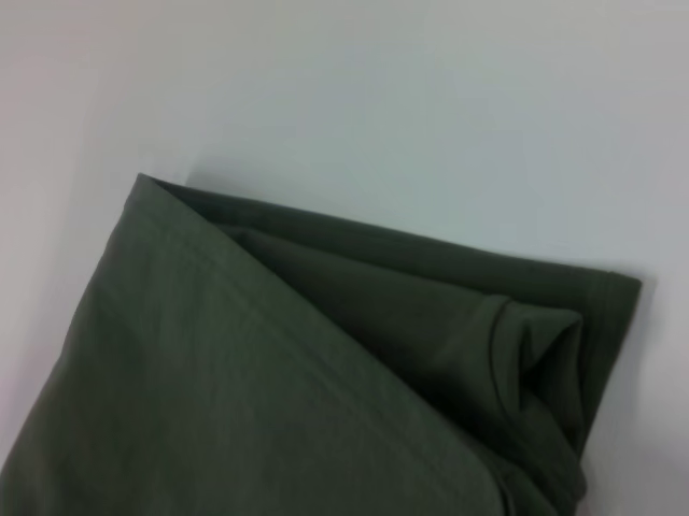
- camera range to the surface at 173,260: 11.6 in
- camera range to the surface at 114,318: 12.1 in
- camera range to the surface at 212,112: 13.4 in
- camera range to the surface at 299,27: 12.7 in
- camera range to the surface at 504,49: 10.3 in
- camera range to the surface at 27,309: 15.1 in
